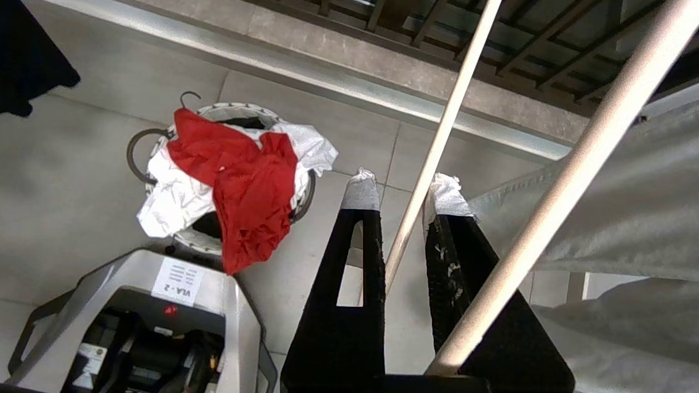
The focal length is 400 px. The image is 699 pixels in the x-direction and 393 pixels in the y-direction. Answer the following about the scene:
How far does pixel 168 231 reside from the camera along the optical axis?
910 mm

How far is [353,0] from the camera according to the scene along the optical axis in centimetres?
102.6

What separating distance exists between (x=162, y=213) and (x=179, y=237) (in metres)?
0.070

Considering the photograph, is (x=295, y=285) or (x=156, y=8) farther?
(x=295, y=285)

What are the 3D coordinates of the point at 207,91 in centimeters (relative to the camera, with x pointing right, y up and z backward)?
(-44.0, 32.6, -127.2)

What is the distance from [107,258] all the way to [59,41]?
661mm

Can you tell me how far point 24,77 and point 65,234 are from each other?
0.647m

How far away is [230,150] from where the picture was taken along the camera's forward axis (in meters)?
0.914

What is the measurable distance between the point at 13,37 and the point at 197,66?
2.149 feet

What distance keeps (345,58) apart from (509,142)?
0.622 metres

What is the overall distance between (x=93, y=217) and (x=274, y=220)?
655 millimetres

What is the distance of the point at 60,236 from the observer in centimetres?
118.7

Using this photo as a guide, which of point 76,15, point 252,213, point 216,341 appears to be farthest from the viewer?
point 76,15

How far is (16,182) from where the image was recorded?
46.60 inches

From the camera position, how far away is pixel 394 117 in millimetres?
1341

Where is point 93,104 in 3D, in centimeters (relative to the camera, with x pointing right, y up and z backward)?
(-76.2, 27.4, -122.8)

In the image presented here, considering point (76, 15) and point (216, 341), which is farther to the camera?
point (76, 15)

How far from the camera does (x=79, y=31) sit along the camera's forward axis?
1238 mm

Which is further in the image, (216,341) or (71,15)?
(71,15)

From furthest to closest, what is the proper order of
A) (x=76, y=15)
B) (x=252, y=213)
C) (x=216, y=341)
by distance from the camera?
(x=76, y=15) → (x=216, y=341) → (x=252, y=213)

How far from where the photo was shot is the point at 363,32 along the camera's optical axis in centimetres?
105.2

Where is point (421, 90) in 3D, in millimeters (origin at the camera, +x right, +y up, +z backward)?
(200, 292, -1102)

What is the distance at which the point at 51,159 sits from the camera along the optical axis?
1200 millimetres
